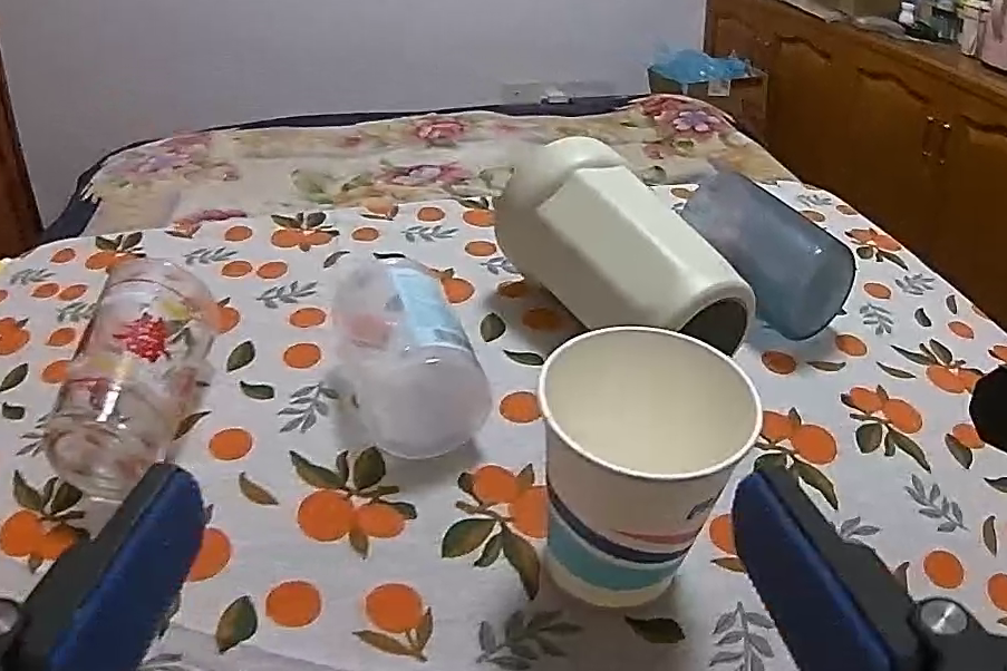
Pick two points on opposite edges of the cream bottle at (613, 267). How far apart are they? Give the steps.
Real size ≈ 7.4 cm
Edge pixels: (572, 313), (671, 205)
Size in the image = √((671 − 572)² + (313 − 205)²) = 147 px
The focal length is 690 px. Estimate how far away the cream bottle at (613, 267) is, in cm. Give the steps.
Depth = focal length × real size ÷ size in the image = 690 × 7.4 ÷ 147 = 34.7 cm
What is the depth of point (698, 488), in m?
0.18
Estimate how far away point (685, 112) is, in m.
1.48
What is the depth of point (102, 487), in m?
0.25
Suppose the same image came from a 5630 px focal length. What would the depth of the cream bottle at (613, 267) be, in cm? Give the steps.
Depth = focal length × real size ÷ size in the image = 5630 × 7.4 ÷ 147 = 283.4 cm
